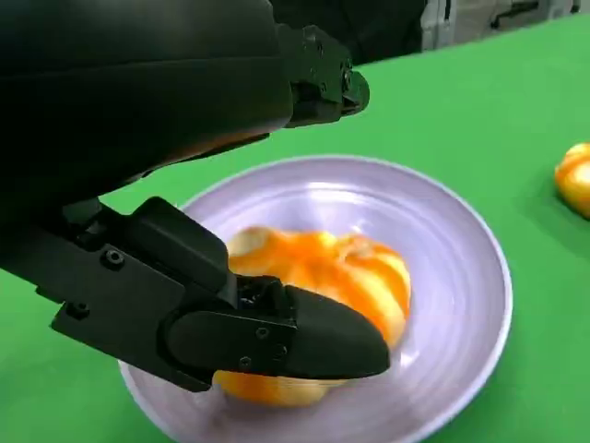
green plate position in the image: Can't see any green plate.
